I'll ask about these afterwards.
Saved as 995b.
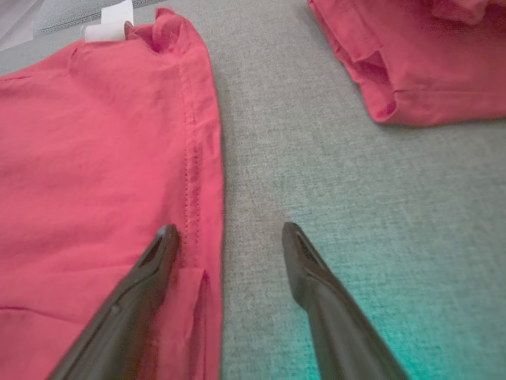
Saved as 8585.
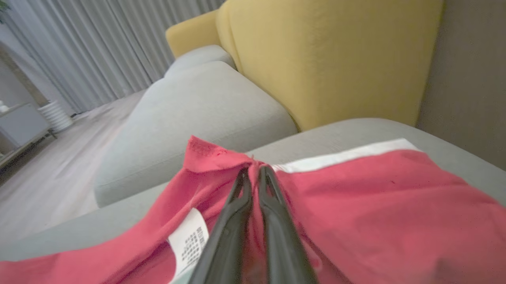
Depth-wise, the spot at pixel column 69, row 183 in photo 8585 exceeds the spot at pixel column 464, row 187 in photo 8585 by 1.132 m.
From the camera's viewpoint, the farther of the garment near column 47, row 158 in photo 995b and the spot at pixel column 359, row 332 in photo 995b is the garment near column 47, row 158 in photo 995b.
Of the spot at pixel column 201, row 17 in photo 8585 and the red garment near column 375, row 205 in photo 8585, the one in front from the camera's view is the red garment near column 375, row 205 in photo 8585.
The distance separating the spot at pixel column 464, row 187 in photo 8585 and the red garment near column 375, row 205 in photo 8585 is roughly 0.077 m.
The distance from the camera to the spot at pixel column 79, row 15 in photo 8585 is 2.511 m.
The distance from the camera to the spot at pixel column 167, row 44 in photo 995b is 0.165 m.
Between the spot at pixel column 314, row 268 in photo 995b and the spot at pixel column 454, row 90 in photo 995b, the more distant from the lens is the spot at pixel column 454, row 90 in photo 995b.
